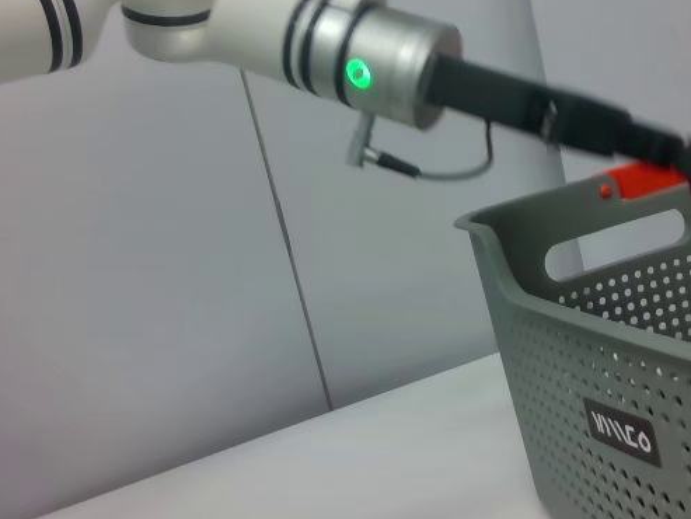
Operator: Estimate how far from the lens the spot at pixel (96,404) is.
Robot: About 31.6 inches.
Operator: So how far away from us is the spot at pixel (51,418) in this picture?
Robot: Maybe 31.1 inches.
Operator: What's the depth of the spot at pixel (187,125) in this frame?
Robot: Close to 31.3 inches.
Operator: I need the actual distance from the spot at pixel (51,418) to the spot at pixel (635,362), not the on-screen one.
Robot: Around 22.9 inches, point to point.
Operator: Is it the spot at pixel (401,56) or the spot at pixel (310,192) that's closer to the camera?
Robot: It's the spot at pixel (401,56).
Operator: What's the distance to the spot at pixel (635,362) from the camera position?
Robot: I'd say 14.8 inches.
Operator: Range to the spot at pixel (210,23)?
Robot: Estimated at 19.2 inches.
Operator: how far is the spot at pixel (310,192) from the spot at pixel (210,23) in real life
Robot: Straight line: 14.2 inches.
